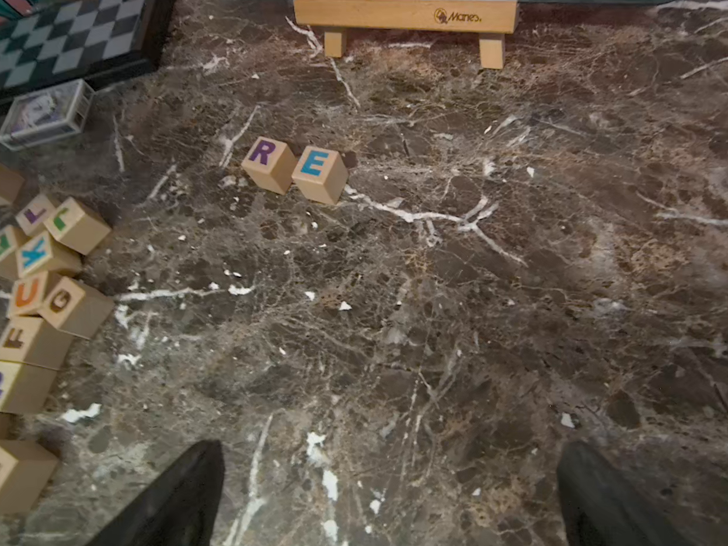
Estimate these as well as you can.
Does forward motion of 4 cm put the gripper's fingertips on the near side of the point level with the letter block near 5,480? Answer in JSON. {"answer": true}
Does the letter block near 5,480 need moving right or left to be centred horizontally in the frame? Answer in JSON. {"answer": "right"}
Determine whether the wooden easel lies to the left or right of the gripper fingers in image coordinates. Answer in JSON. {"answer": "right"}
In image coordinates, must the letter block near 5,480 move up or down to reach the wooden easel? Answer in JSON. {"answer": "up"}
If the gripper moves 45 cm forward, will its fingertips undershoot the wooden easel? Answer in JSON. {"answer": false}
